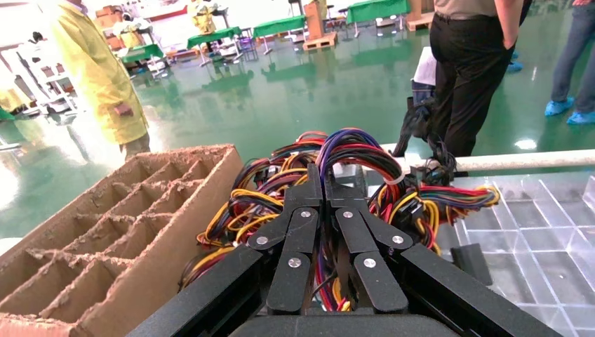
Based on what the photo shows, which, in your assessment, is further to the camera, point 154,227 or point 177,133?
point 177,133

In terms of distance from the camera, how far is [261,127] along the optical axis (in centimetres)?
308.8

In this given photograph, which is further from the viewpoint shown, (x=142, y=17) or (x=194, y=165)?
(x=142, y=17)

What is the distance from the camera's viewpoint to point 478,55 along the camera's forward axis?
136.8 centimetres

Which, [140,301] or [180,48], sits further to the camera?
[180,48]

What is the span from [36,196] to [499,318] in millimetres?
3672

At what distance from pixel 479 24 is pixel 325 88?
251.6cm

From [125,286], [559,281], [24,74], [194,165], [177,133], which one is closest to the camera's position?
[125,286]

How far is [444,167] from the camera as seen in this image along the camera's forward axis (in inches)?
23.42

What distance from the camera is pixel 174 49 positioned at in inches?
227.79

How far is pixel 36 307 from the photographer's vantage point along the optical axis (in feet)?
1.379

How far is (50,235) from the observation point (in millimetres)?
518

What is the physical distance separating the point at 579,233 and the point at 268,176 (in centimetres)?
51.6

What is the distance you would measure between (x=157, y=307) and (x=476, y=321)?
41.4 centimetres

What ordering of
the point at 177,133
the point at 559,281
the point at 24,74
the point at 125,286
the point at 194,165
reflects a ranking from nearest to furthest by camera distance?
the point at 125,286 → the point at 559,281 → the point at 194,165 → the point at 177,133 → the point at 24,74

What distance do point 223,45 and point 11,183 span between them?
3.978 meters

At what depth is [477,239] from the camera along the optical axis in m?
0.520

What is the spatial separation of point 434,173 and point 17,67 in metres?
6.457

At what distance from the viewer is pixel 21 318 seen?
0.346 metres

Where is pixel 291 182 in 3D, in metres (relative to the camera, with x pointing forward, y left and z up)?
(0.394, 0.010, -0.013)

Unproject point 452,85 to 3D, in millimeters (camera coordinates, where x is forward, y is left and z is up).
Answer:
(1609, -807, 457)

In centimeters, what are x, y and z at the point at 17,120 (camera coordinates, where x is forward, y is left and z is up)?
(528.3, 490.9, 89.4)

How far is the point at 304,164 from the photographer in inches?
19.31
